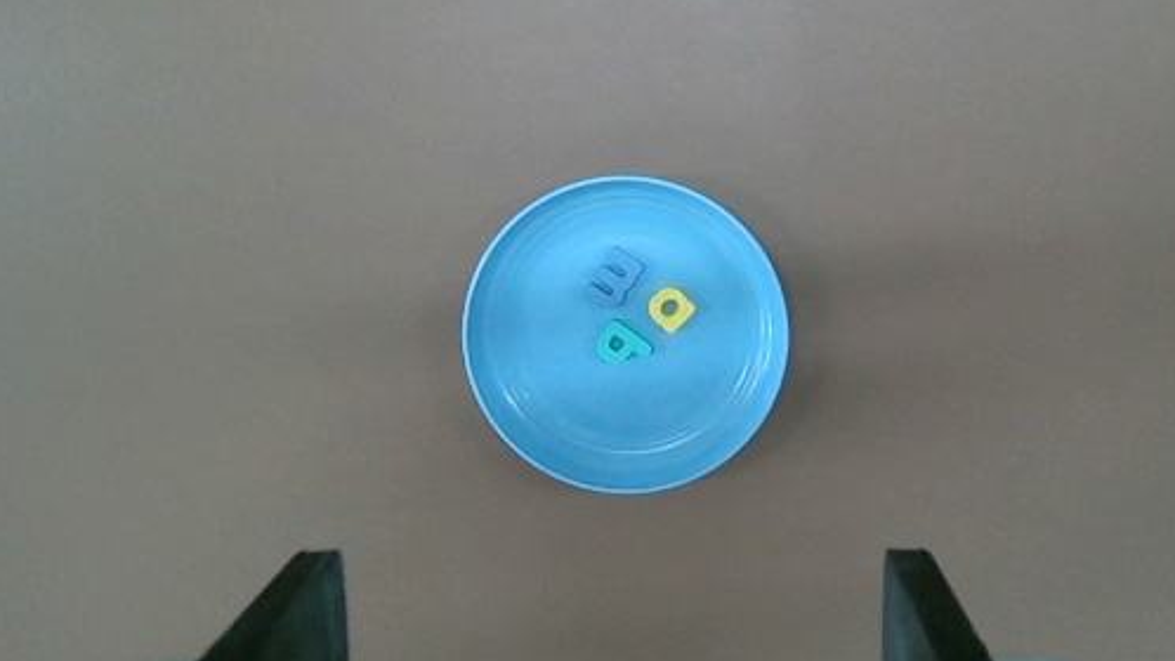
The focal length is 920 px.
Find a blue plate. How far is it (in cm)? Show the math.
Position in the image: (628, 310)
Endpoints: (463, 335), (789, 335)
Span in the image = 789 - 463 = 326 px
Actual span: about 19.7 cm
Distance = focal length * actual span / span in the image = 920 * 19.7 / 326 = 55.6 cm
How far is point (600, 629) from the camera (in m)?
0.602
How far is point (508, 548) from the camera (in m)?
0.595
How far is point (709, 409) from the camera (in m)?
0.574
